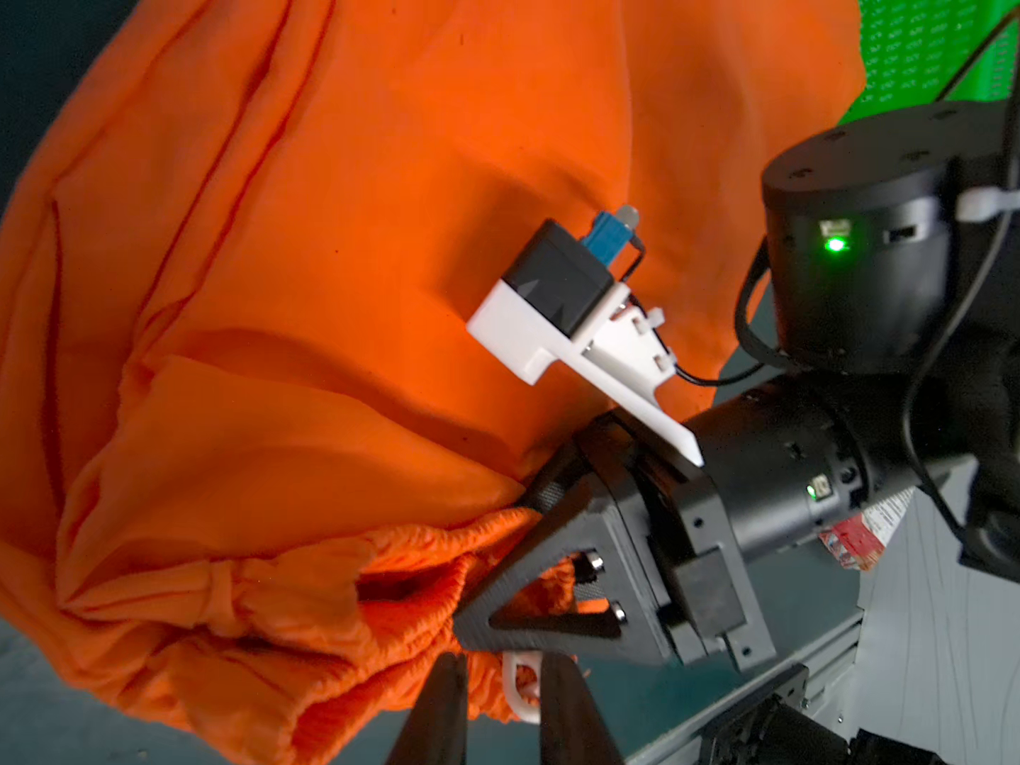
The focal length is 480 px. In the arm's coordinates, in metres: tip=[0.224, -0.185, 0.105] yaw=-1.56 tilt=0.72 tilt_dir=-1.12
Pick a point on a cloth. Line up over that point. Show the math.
Cloth: at (242, 447)
Where the gripper would land: (389, 573)
Offset right in the image ~ -0.032 m
Offset up in the image ~ 0.037 m
Image right, in the arm's axes = (cos(yaw), sin(yaw)) = (cos(-1.56), sin(-1.56)) = (0.011, -1.000)
Image up, in the arm's axes = (-sin(yaw), cos(yaw)) = (1.000, 0.011)
Move = offset right * image right + offset up * image up = -0.032 * (0.011, -1.000) + 0.037 * (1.000, 0.011) = (0.037, 0.032) m
Target = tip + move = (0.224, -0.185) + (0.037, 0.032) = (0.261, -0.153) m
Distance to move = sqrt(0.037**2 + 0.032**2) = 0.049 m
Lined up to begin with (within 0.02 m)? 0.049 >= 0.02, so no
